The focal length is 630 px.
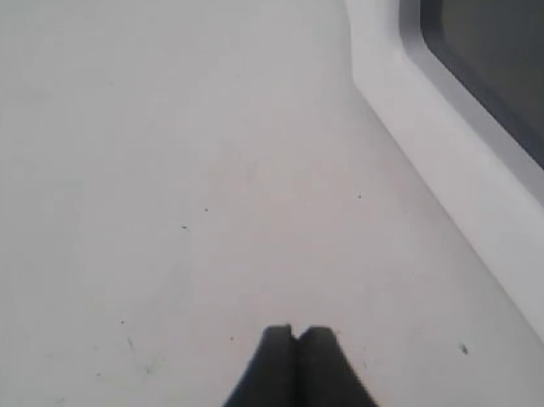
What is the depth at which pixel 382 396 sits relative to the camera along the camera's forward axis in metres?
0.257

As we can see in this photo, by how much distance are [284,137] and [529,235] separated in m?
0.180

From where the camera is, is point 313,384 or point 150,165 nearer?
point 313,384

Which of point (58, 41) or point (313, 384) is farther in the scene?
point (58, 41)

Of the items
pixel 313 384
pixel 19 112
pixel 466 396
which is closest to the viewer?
pixel 313 384

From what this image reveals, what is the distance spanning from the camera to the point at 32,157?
1.301 ft

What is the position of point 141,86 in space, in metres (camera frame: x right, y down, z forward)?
(-0.091, -0.081, 0.444)

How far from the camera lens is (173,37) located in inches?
19.27

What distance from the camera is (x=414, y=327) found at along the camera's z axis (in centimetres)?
27.9

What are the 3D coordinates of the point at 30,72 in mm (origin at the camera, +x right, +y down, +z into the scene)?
(-176, -95, 471)

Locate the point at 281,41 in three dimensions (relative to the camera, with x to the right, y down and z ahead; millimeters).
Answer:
(7, -120, 470)

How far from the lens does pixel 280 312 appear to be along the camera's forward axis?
0.292 meters

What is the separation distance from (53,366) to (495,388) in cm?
18.8

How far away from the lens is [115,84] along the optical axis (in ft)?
1.476

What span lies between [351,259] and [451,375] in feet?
0.247

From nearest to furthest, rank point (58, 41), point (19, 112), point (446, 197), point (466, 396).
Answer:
point (466, 396) → point (446, 197) → point (19, 112) → point (58, 41)

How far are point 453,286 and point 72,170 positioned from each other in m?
0.229

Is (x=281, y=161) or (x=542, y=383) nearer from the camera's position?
(x=542, y=383)

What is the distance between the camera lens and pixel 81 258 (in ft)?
1.081

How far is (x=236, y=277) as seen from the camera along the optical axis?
31.0 centimetres

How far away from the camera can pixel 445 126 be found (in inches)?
11.32

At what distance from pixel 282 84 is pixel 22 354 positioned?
0.236 m

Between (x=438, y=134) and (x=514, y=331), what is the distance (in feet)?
0.311
